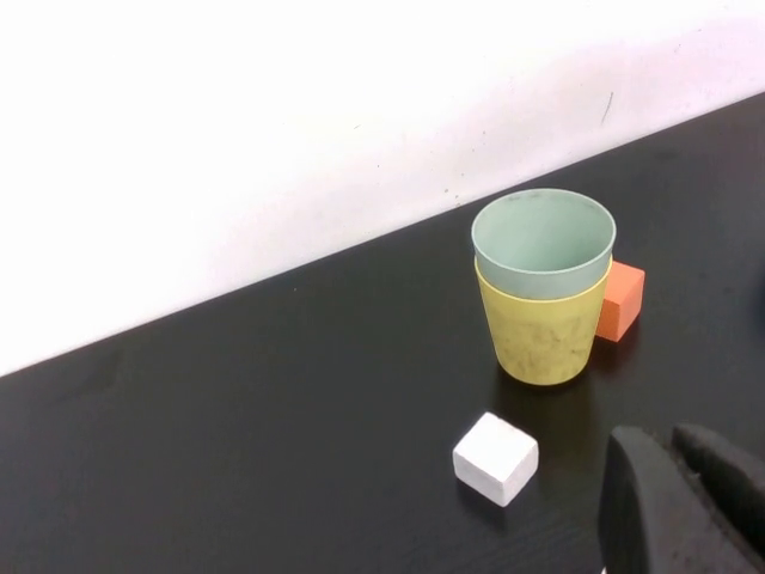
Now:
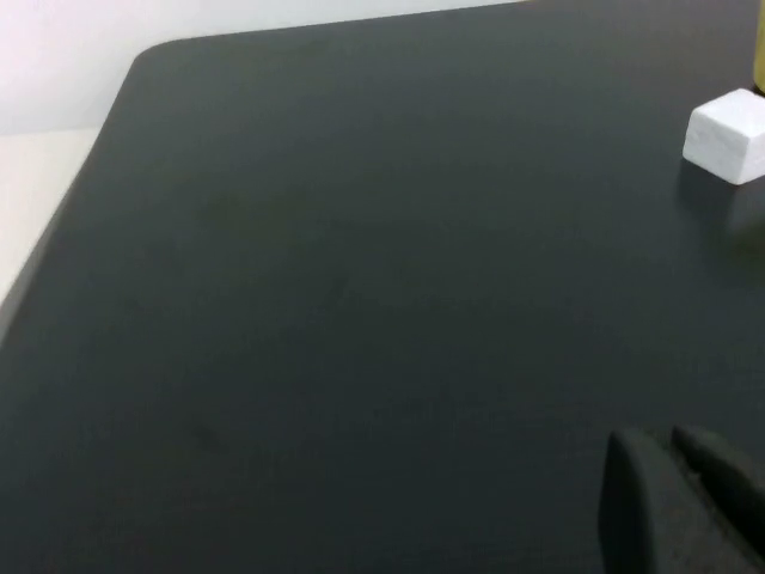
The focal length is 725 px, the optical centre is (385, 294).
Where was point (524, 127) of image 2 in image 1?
[317, 465]
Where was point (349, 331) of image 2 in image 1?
out of view
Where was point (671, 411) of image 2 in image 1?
out of view
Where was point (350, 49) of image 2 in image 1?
[137, 375]
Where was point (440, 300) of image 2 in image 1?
out of view
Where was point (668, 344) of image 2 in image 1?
out of view
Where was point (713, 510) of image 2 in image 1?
on the gripper
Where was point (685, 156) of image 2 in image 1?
[458, 476]
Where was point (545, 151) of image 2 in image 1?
[341, 498]
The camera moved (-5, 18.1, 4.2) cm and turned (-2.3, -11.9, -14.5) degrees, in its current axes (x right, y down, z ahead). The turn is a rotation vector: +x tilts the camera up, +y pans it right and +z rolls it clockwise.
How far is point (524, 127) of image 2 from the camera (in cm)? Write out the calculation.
Same point in image 1: (317, 465)
Lens distortion: small
Corrected for the turn = (317, 465) rotated by (2.3, 11.9, 14.5) degrees = (430, 431)
Parallax in y = 431 - 127 = 304 px
Pixels from centre = 431 - 294 = 137 px
Depth = (focal length · move down - pixels from centre · move ahead) / parallax = (725 · 18.1 - 137 · 4.2) / 304 = (13122.5 - 575.4) / 304 = 12547.1 / 304 = 41.3 cm
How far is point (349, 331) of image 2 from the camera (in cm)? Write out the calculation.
Same point in image 1: out of view, so can't triangulate
Depth ≈ 29.5 cm
